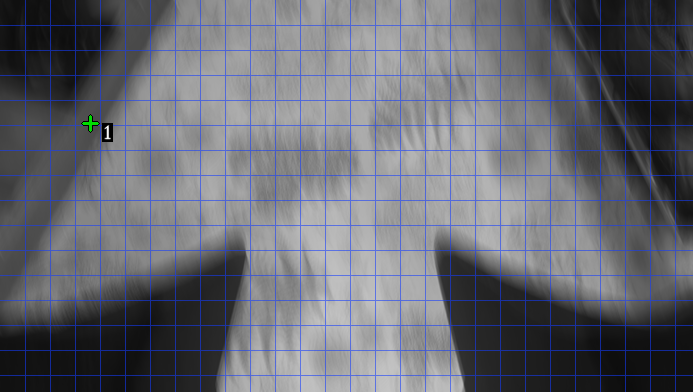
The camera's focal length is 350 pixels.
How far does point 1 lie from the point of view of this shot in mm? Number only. 280
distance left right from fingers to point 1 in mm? left: 206
